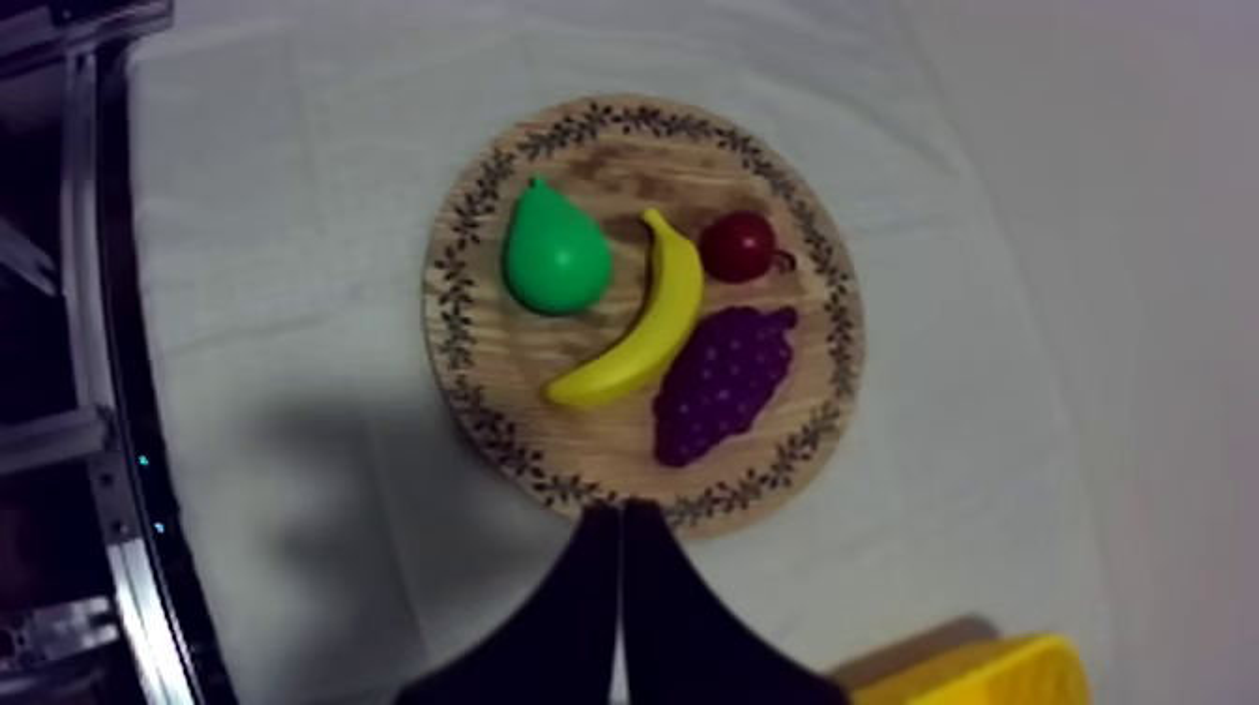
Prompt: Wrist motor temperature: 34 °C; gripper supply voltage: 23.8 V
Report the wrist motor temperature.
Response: 34 °C

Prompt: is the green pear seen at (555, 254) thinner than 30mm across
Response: No

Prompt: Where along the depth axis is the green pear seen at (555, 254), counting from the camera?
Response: 413mm

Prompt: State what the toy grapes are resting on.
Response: The toy grapes are on the round wooden board.

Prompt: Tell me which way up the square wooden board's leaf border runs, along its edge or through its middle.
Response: The board is round; its leaf border runs along the edge.

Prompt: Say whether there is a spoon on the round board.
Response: No, there isn't.

